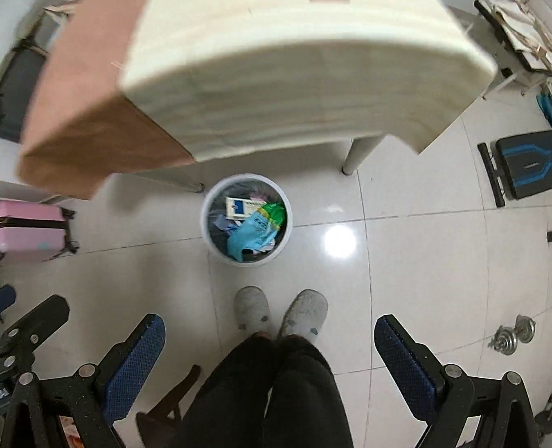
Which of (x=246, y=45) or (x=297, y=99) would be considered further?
(x=297, y=99)

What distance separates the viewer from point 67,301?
0.960 meters

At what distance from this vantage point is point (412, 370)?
72mm

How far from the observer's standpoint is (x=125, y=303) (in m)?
0.921

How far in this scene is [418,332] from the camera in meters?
0.813

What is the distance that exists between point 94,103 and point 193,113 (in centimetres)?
13.4

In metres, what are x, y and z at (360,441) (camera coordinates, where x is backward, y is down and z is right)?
(-0.793, 0.996, 0.411)

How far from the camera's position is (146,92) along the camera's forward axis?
231mm

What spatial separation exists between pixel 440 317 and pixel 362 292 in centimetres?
38.3

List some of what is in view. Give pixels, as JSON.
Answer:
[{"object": "black-and-blue folded bench", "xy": [541, 167]}]

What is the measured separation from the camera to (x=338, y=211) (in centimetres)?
86.9

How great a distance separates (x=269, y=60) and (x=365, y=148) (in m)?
0.426

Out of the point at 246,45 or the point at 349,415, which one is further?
the point at 349,415

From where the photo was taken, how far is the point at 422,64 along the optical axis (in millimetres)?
214

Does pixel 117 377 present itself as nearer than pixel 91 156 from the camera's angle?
Yes

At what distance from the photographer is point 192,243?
90.6 cm

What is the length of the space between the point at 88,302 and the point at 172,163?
1008 millimetres

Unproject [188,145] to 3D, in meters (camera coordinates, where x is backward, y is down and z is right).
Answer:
(-0.392, -0.134, -0.146)
